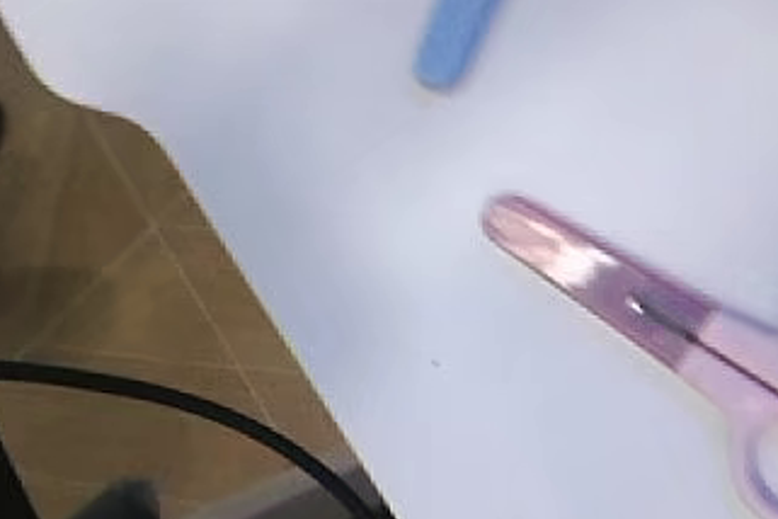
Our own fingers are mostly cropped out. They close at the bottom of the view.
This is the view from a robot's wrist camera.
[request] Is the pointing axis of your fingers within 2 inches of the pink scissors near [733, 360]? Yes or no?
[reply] No.
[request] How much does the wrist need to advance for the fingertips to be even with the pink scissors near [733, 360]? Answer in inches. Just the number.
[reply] 5.7
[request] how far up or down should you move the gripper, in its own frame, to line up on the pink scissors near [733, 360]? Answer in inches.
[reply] down: 2.6
